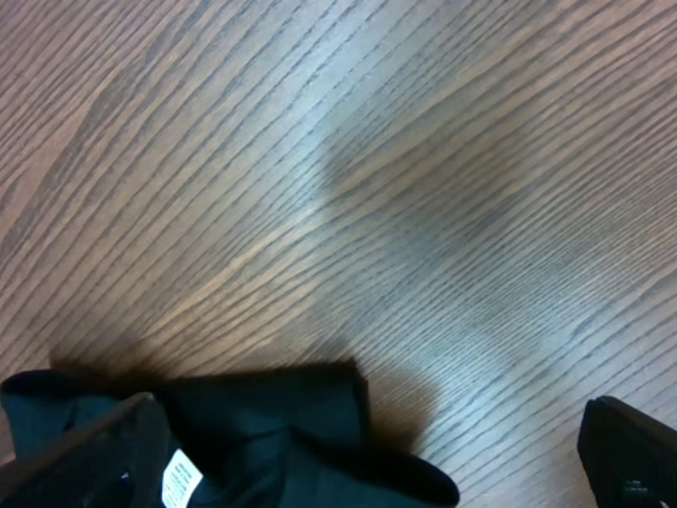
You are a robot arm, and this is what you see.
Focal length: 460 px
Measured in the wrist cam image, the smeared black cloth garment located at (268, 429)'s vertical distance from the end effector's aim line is 16.4 cm down.
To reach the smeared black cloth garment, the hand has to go left.
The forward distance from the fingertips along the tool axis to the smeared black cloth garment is 15.6 cm.
